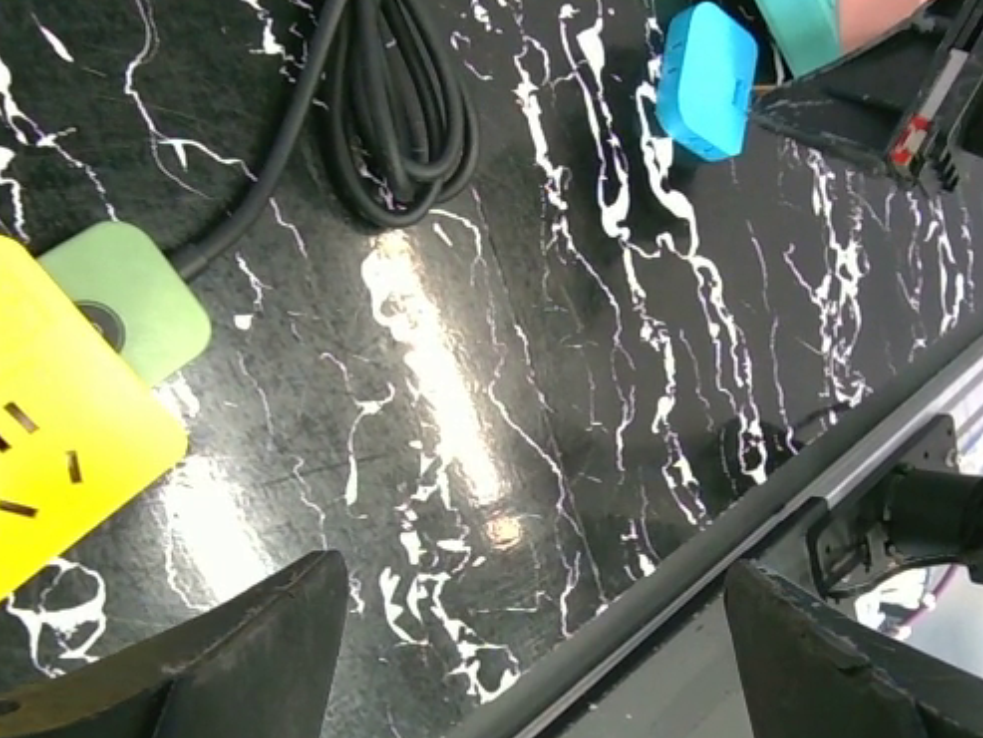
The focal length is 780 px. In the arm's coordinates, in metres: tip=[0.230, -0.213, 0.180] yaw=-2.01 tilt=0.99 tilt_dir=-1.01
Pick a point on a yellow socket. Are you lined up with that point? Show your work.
Yellow socket: pixel (16, 445)
Spot straight below the gripper: (242, 490)
Error right in the picture ≈ -0.076 m
Error up in the picture ≈ 0.023 m
Picture right, in the arm's axes = (cos(yaw), sin(yaw)) = (cos(-2.01), sin(-2.01)) = (-0.425, -0.905)
Picture up, in the arm's axes = (-sin(yaw), cos(yaw)) = (0.905, -0.425)
Move = error right × picture right + error up × picture up = -0.076 × (-0.425, -0.905) + 0.023 × (0.905, -0.425) = (0.053, 0.059) m
Target = tip + move = (0.230, -0.213) + (0.053, 0.059) = (0.283, -0.154) m
Distance to move = √(0.053² + 0.059²) = 0.079 m
Lined up (within 0.02 m)? 0.079 ≥ 0.02, so no
